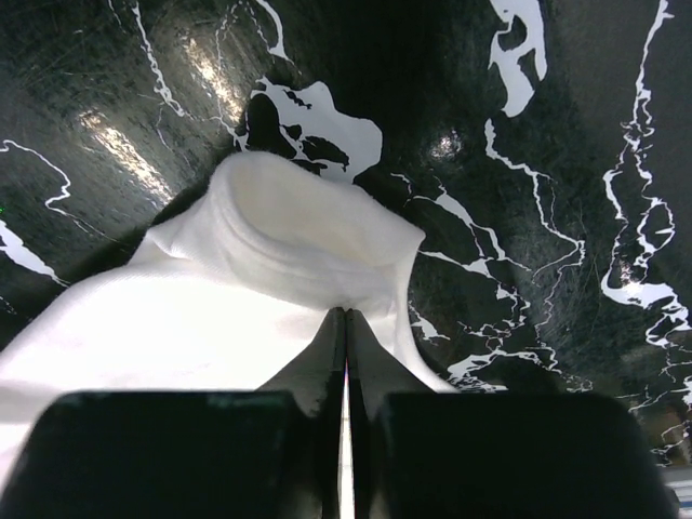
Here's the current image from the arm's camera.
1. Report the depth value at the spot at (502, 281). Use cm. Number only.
16.5
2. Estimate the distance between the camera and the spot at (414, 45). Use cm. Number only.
10.3
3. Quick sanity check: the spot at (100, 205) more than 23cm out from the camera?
Nope.
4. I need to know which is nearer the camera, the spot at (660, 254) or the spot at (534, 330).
spot at (660, 254)
